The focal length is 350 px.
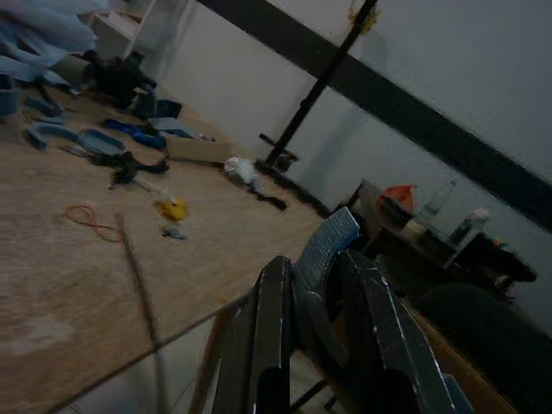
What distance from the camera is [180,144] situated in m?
0.577

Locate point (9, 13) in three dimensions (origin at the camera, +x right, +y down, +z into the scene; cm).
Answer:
(-36.5, -26.8, 46.6)

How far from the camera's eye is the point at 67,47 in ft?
1.717

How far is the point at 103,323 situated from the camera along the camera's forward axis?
23.0 cm

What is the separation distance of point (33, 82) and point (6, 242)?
0.395 m

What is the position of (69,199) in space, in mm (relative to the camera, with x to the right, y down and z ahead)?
(-194, -12, 318)

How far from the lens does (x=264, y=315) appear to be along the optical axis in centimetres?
7.8

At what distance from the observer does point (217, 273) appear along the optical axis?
0.356 metres

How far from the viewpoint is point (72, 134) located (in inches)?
16.84

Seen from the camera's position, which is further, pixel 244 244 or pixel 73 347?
pixel 244 244

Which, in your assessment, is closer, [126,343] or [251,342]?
[251,342]

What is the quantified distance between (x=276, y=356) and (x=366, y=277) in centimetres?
3.2

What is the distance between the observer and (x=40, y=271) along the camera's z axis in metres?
0.235

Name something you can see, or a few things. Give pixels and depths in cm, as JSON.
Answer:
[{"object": "stick", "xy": [139, 276], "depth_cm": 28.6}, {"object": "yellow scrap", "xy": [173, 210], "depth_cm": 40.0}]

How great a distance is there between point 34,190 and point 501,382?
113.8 cm

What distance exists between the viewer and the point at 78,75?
53.9 cm

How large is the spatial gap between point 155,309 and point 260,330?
0.218 metres

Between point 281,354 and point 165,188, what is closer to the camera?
point 281,354
